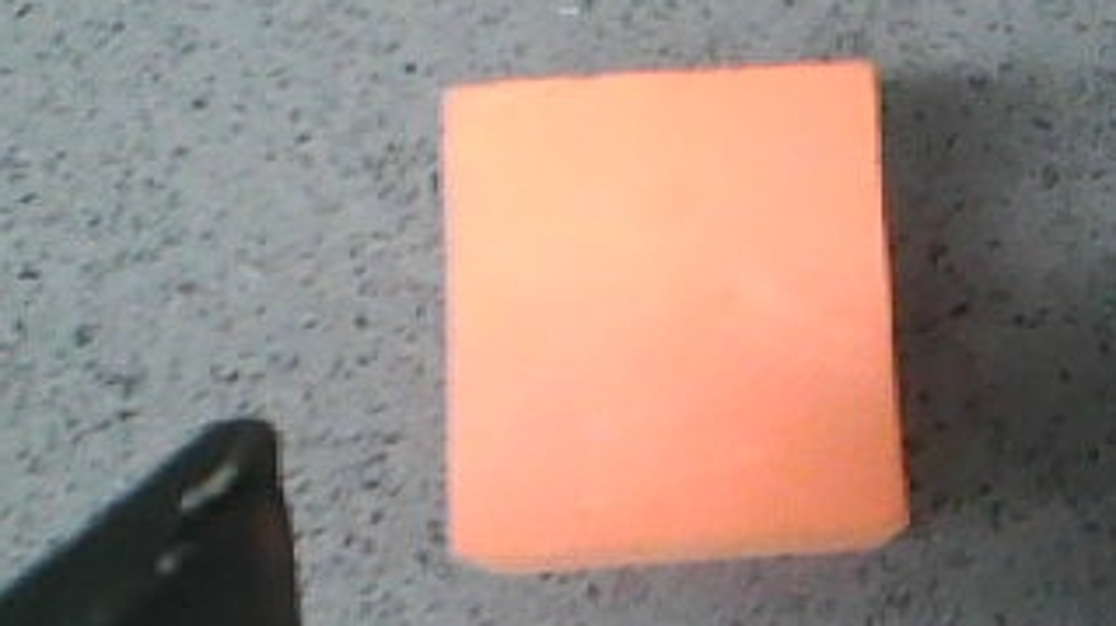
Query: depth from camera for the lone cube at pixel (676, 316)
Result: 22.5 centimetres
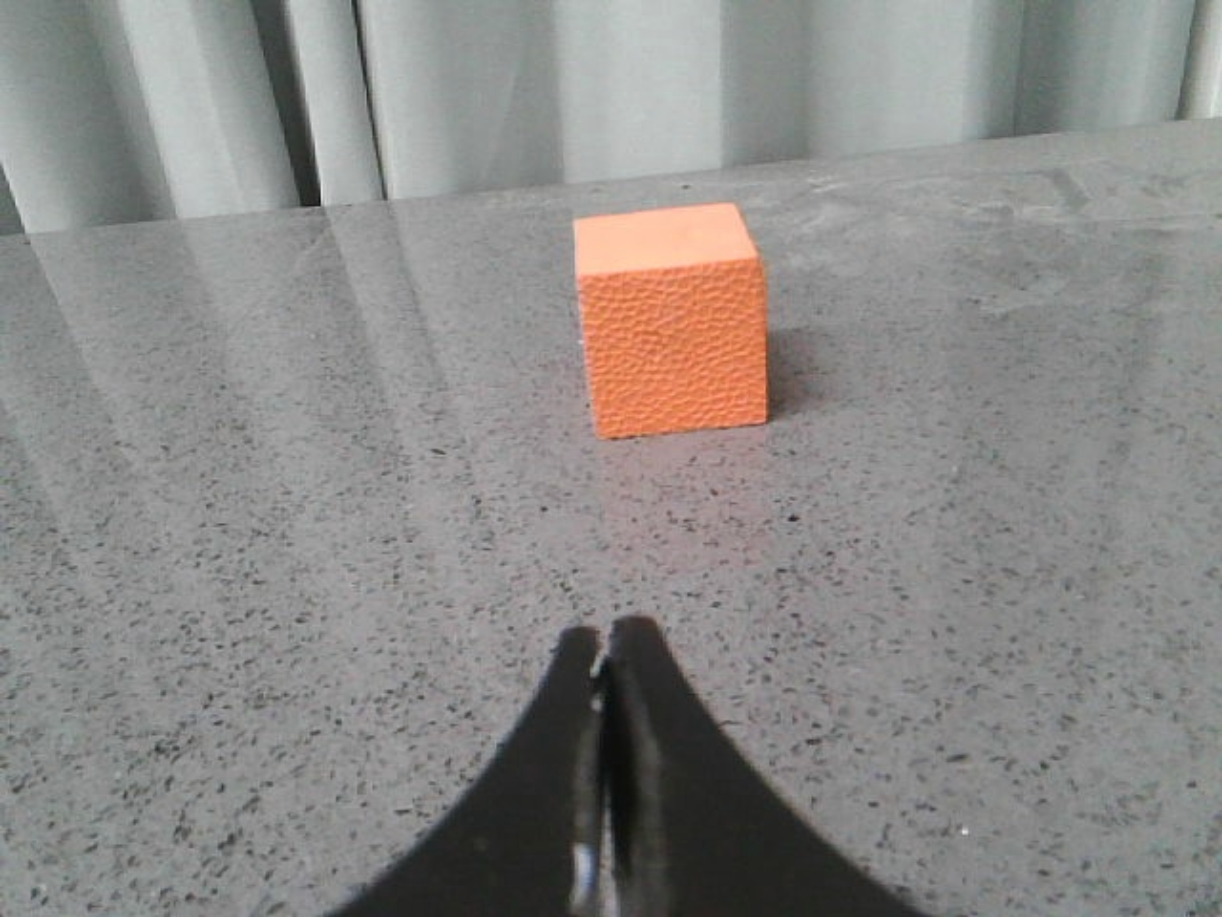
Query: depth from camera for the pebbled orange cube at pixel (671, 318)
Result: 29.9 centimetres
